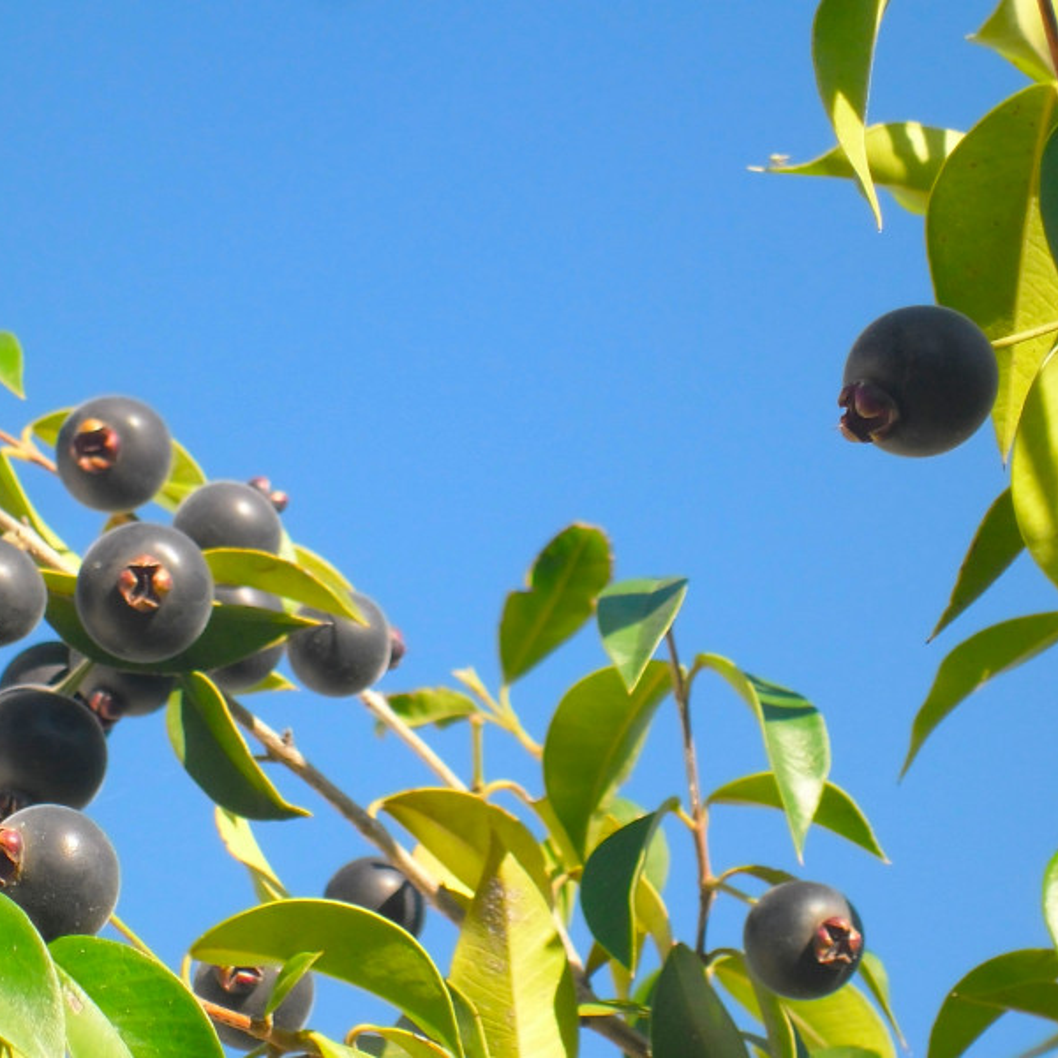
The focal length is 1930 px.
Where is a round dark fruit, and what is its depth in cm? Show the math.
Position in the image: (917, 381)
Edge pixels: (840, 425), (988, 341)
Span in pixels = sqrt((988 - 840)^2 + (425 - 341)^2) = 170 px
Actual span ≈ 1.3 cm
Depth = focal length * actual span / span in pixels = 1930 * 1.3 / 170 = 14.8 cm
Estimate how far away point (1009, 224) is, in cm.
15.9
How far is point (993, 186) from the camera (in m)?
0.158
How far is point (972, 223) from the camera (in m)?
0.159
